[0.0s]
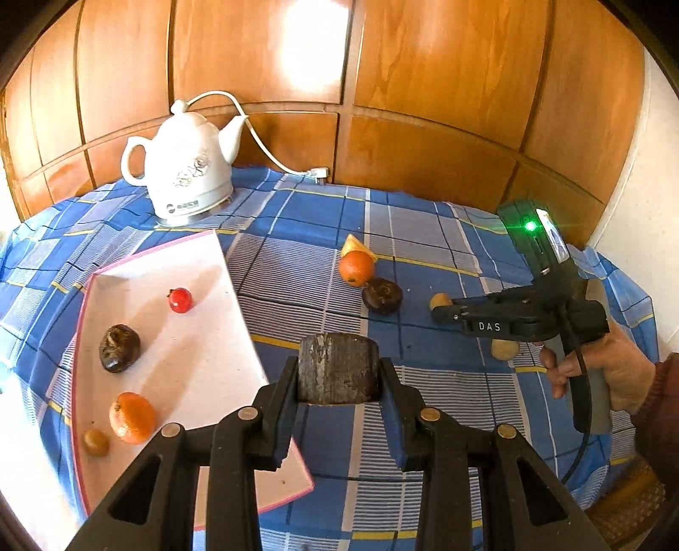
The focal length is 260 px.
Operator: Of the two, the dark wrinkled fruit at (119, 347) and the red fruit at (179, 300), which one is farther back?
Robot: the red fruit
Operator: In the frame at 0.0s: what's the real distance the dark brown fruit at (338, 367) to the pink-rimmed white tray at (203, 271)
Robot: 247 mm
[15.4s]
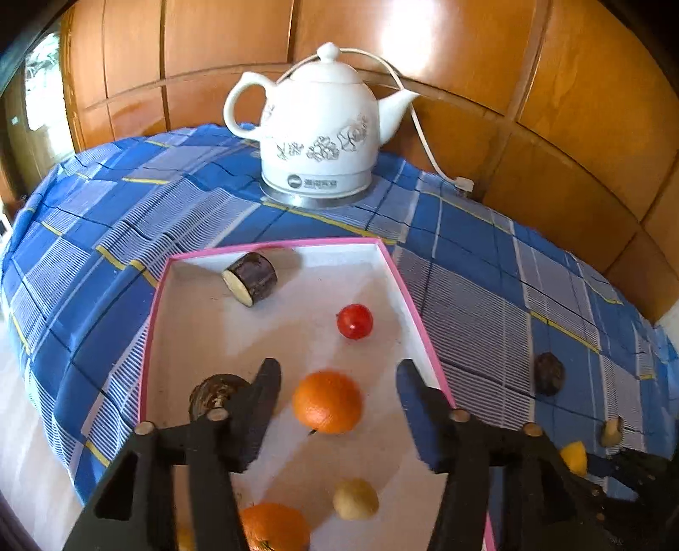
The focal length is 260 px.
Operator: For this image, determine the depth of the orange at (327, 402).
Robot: 118 mm
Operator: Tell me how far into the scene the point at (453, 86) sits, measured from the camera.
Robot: 274 mm
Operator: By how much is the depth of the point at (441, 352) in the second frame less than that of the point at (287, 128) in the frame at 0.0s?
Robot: 231 mm
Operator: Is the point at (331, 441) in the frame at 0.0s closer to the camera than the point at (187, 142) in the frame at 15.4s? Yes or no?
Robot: yes
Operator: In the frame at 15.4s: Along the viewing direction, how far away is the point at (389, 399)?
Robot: 165 mm
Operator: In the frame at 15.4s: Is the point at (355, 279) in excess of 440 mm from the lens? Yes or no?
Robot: no
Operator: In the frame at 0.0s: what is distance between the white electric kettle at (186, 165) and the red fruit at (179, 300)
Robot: 214 mm
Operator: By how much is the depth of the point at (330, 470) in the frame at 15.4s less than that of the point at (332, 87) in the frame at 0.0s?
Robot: 231 mm
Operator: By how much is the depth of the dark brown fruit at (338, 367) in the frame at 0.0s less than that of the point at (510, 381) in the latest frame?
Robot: 93 mm
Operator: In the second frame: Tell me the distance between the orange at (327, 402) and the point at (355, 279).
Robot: 126 mm
